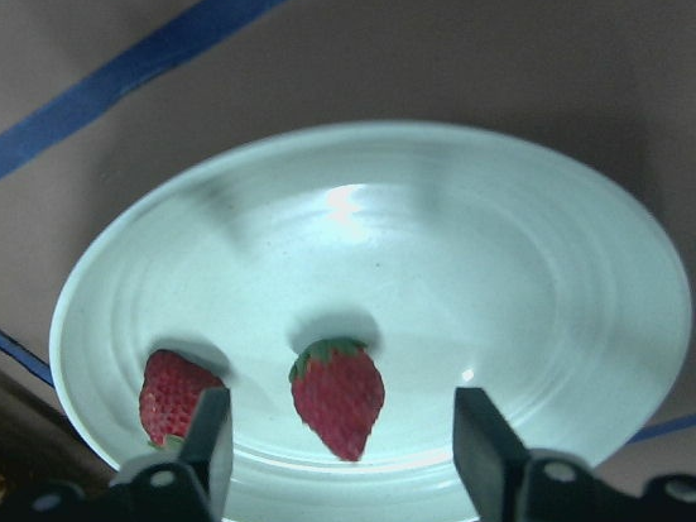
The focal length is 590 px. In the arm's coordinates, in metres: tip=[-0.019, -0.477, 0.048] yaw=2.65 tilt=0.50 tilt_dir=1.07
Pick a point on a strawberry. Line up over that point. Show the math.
Strawberry: pixel (337, 388)
Spot straight below the gripper: (338, 306)
Error right in the picture ~ -0.001 m
Error up in the picture ~ -0.024 m
Picture right, in the arm's axes = (cos(yaw), sin(yaw)) = (cos(2.65), sin(2.65)) = (-0.882, 0.472)
Picture up, in the arm's axes = (-sin(yaw), cos(yaw)) = (-0.472, -0.882)
Move = error right * picture right + error up * picture up = -0.001 * (-0.882, 0.472) + (-0.024) * (-0.472, -0.882) = (0.012, 0.021) m
Target = tip + move = (-0.019, -0.477) + (0.012, 0.021) = (-0.007, -0.456) m
Distance to move = sqrt(0.012**2 + 0.021**2) = 0.024 m
Lined up before moving (within 0.02 m)? 0.024 >= 0.02, so no
